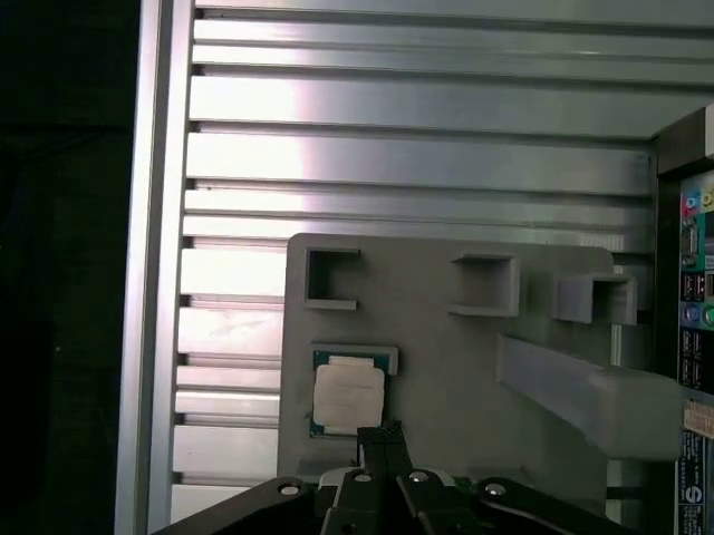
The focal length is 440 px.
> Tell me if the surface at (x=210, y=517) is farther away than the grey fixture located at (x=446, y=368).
no
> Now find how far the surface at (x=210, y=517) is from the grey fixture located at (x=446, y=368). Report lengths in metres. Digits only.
0.219
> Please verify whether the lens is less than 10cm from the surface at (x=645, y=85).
no
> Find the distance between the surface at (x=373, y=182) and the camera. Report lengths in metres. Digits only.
0.302
